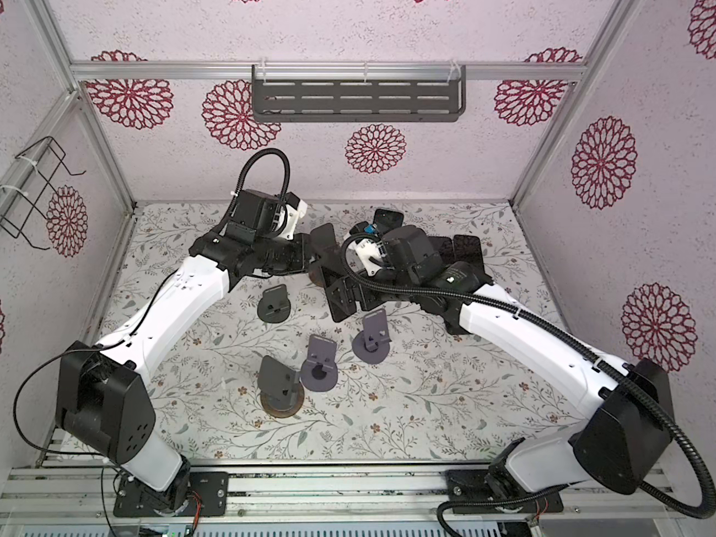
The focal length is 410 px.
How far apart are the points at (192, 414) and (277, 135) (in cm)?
71.5
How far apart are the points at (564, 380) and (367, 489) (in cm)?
47.0
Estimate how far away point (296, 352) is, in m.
0.935
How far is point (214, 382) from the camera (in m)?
0.895
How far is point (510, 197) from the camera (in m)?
1.278
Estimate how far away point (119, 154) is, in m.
1.147
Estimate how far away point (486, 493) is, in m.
0.750
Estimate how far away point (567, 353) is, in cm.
46.4
